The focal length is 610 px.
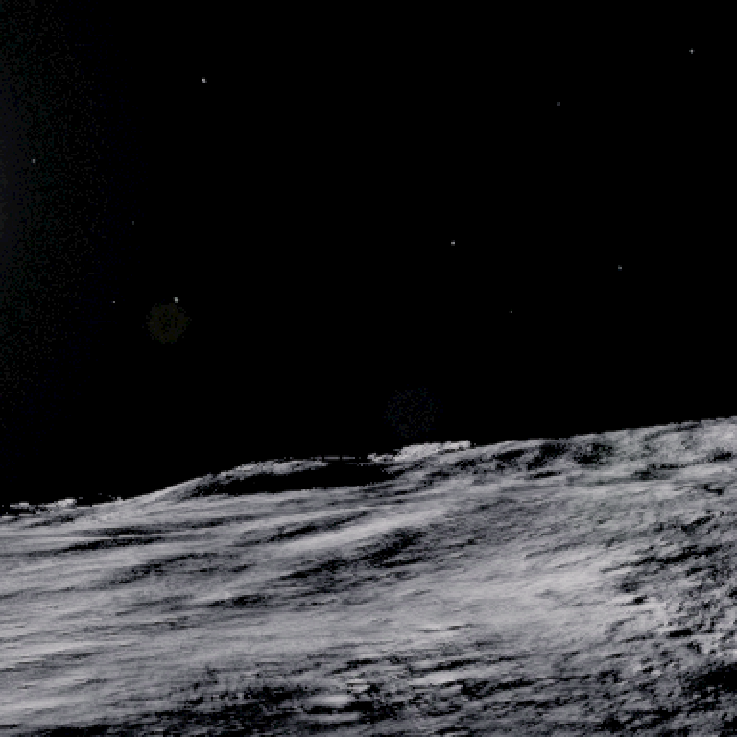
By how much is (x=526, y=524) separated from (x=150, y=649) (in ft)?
117

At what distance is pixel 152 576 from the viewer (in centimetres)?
4046

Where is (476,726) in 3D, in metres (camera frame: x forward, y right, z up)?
(15.49, 2.43, -8.75)

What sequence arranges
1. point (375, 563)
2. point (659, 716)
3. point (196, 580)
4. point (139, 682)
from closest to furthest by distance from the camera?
point (659, 716), point (139, 682), point (196, 580), point (375, 563)

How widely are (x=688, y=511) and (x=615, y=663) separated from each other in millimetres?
33459

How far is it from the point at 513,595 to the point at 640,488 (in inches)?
1740

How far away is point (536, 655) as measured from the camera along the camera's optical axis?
2118 centimetres

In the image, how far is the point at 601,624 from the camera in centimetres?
2456

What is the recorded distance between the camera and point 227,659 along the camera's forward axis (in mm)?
20640

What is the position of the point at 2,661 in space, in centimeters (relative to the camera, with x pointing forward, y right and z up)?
(1986, -1294, -1047)

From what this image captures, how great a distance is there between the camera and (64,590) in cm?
3600

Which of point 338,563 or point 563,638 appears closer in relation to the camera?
point 563,638

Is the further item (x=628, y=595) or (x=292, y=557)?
(x=292, y=557)

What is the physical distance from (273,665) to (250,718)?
474cm

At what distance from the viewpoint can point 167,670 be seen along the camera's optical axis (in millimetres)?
19165

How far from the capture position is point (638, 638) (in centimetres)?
2267

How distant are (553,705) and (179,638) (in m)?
14.1

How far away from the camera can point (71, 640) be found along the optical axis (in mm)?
23193

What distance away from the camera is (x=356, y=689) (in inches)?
704

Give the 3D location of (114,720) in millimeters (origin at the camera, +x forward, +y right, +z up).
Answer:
(14839, -6560, -9093)

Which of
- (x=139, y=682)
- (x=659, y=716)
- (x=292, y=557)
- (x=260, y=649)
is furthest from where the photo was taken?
(x=292, y=557)

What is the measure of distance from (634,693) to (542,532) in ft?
101

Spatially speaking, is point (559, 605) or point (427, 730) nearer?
point (427, 730)
